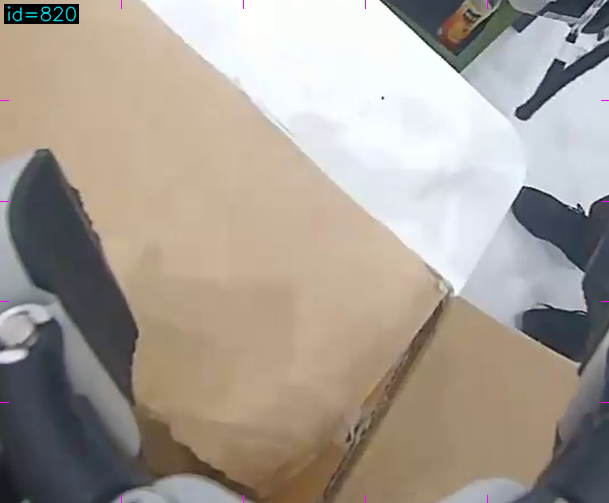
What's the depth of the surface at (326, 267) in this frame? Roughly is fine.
roughly 23 cm
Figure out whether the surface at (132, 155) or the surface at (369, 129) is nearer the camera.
the surface at (132, 155)
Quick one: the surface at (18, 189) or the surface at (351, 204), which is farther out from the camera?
the surface at (351, 204)
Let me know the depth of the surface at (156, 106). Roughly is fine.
roughly 22 cm
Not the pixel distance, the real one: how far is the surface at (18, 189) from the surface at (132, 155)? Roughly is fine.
roughly 12 cm
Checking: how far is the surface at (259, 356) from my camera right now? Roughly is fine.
roughly 22 cm
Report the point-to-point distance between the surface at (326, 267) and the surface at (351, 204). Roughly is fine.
roughly 3 cm
